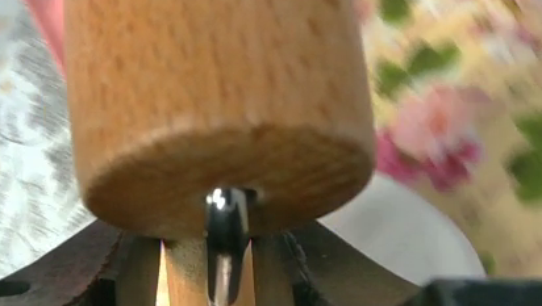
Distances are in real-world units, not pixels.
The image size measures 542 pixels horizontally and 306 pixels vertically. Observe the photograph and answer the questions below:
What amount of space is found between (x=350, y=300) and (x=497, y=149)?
165 millimetres

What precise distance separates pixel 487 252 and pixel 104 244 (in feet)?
0.51

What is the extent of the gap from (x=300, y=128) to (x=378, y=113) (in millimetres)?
180

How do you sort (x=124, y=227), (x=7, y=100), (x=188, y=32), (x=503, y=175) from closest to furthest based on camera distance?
1. (x=188, y=32)
2. (x=124, y=227)
3. (x=503, y=175)
4. (x=7, y=100)

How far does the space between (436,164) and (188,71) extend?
0.17 metres

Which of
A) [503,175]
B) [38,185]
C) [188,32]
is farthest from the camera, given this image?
[38,185]

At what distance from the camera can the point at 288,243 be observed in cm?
9.6

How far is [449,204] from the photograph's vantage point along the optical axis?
0.720ft

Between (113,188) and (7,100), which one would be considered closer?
(113,188)

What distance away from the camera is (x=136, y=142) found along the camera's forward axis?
2.80 inches

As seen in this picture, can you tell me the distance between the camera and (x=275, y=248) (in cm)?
9.5

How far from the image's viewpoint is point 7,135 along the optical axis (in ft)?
1.26

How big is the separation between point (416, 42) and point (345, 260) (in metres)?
0.18

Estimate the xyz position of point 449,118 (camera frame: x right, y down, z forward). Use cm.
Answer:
(6.9, -1.4, 23.0)

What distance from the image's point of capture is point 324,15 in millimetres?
77

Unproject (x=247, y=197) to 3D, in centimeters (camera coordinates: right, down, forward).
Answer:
(-0.4, 0.6, 8.2)

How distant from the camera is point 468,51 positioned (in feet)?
0.77

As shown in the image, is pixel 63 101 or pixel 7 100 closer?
pixel 63 101

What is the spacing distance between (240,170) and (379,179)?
16.3 centimetres

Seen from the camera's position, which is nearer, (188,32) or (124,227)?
(188,32)

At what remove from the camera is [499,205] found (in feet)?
0.69

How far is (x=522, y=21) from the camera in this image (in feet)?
0.74

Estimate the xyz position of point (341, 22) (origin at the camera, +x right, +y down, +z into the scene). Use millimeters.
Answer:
(10, -18, 79)
